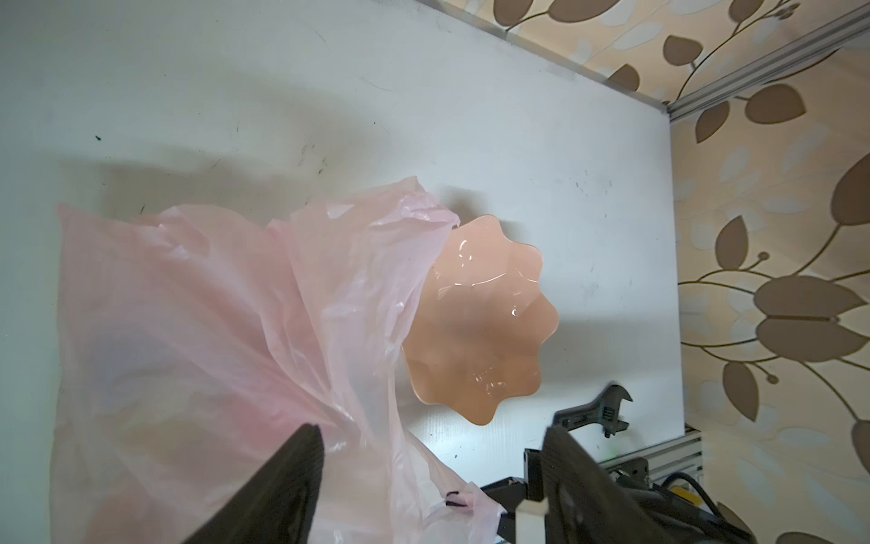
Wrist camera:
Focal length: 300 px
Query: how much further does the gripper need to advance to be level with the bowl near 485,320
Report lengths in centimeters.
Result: About 32.4 cm.
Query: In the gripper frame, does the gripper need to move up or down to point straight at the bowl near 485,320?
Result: Move down.
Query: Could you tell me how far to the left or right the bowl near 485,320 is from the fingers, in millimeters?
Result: It's 84 mm right.
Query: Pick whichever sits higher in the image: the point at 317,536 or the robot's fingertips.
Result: The robot's fingertips are higher in the image.
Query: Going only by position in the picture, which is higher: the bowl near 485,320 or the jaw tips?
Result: In the picture, the bowl near 485,320 appears higher than the jaw tips.
